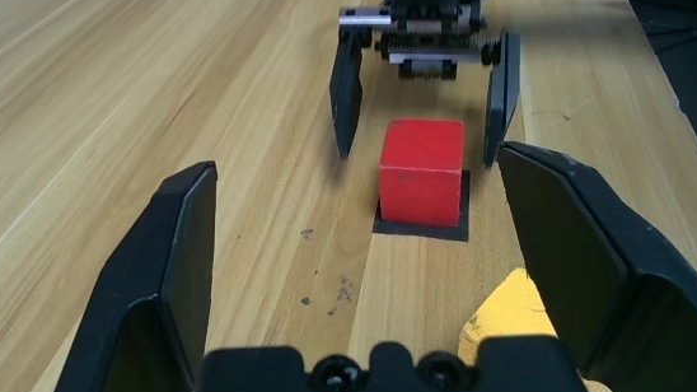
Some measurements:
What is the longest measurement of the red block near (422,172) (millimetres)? 55 mm
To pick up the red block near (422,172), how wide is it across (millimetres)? 39 mm
